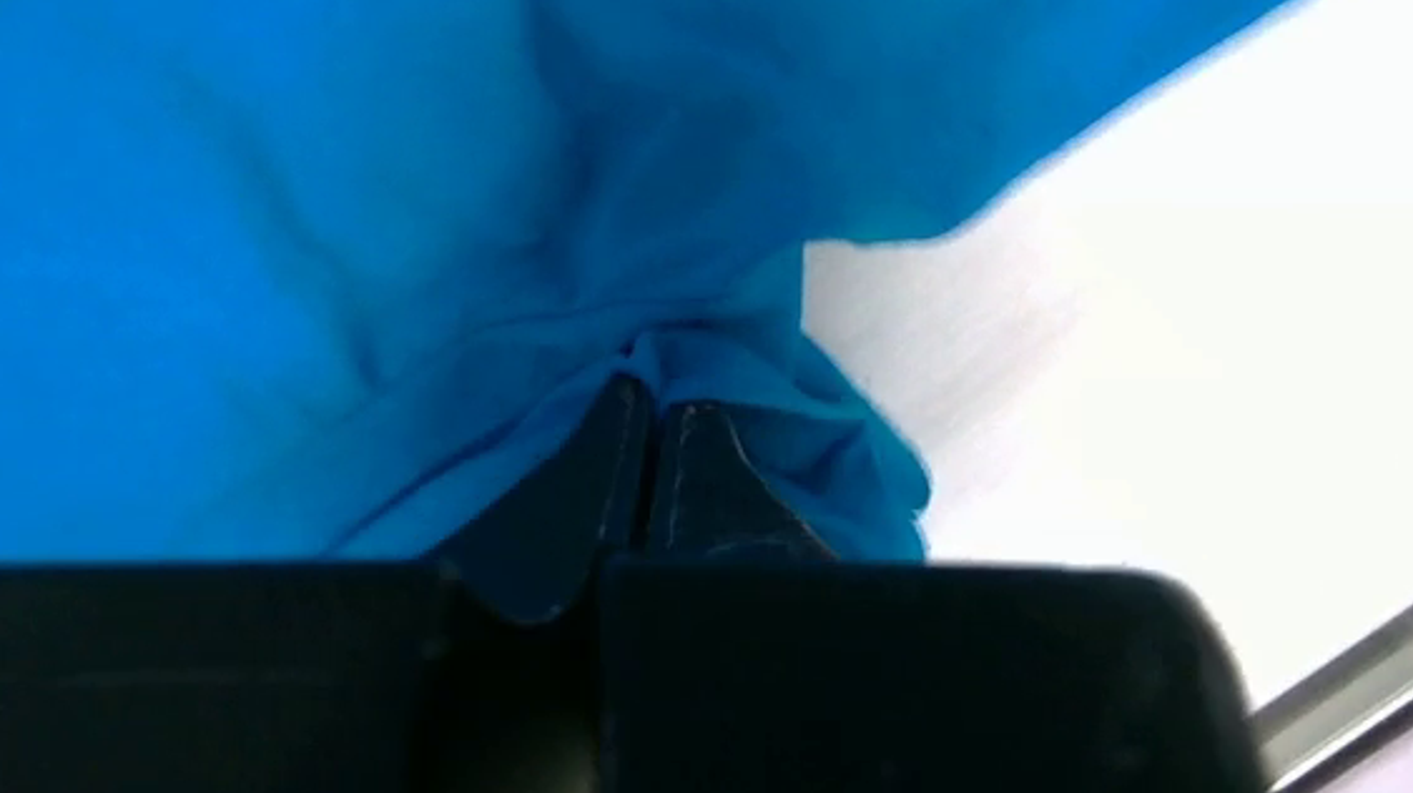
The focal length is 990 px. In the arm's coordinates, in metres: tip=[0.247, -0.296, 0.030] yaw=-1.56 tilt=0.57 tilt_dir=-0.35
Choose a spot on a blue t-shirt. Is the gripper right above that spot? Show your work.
Blue t-shirt: at (545, 53)
Where the gripper would land: (652, 363)
Gap right in the image ≈ -0.014 m
Gap up in the image ≈ 0.050 m
Image right, in the arm's axes = (cos(yaw), sin(yaw)) = (cos(-1.56), sin(-1.56)) = (0.011, -1.000)
Image up, in the arm's axes = (-sin(yaw), cos(yaw)) = (1.000, 0.011)
Move = gap right * image right + gap up * image up = -0.014 * (0.011, -1.000) + 0.050 * (1.000, 0.011) = (0.050, 0.015) m
Goal = tip + move = (0.247, -0.296) + (0.050, 0.015) = (0.297, -0.281) m
Distance to move = sqrt(0.050^2 + 0.015^2) = 0.052 m
Lined up (within 0.02 m)? 0.052 >= 0.02, so no
